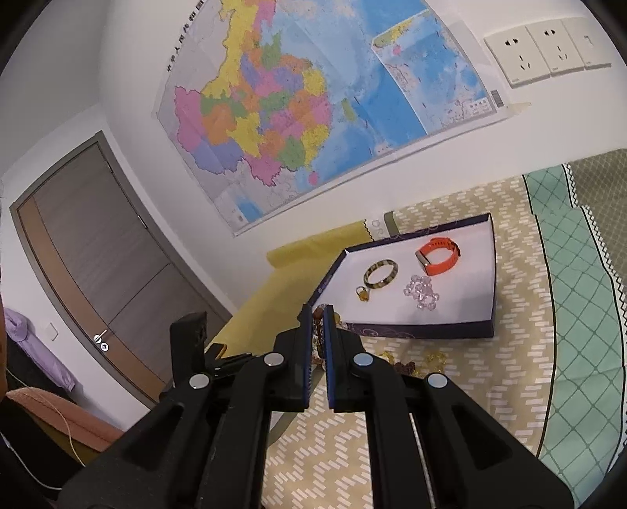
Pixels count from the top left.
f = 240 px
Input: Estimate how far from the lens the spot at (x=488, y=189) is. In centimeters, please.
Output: 31.8 centimeters
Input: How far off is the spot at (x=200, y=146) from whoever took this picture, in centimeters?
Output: 68.6 centimeters
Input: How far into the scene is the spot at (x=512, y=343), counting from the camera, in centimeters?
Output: 16.1 centimeters
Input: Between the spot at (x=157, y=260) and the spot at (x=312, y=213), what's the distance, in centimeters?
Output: 125.9 centimeters
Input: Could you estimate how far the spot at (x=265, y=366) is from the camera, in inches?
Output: 2.8 inches
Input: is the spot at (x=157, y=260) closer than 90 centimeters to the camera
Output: No
